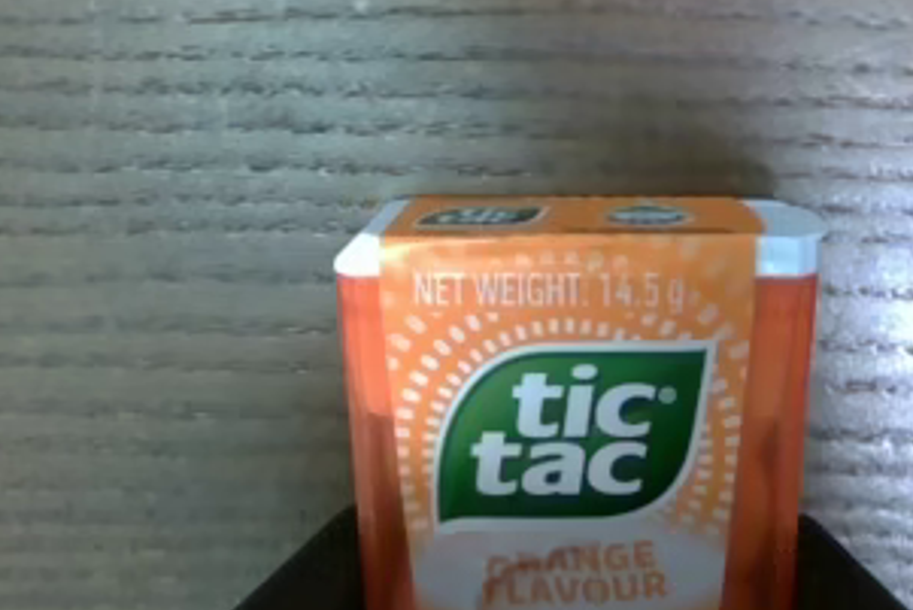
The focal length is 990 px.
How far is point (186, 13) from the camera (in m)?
0.087
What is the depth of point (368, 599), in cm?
8.3
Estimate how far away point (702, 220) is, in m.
0.078
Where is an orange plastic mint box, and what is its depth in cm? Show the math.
Location: (574, 329)
Endpoints: (356, 474), (799, 474)
Size in the image = 799 - 356 = 443 px
Physical size ≈ 3.5 cm
Depth = focal length · physical size / size in the image = 990 · 3.5 / 443 = 7.8 cm
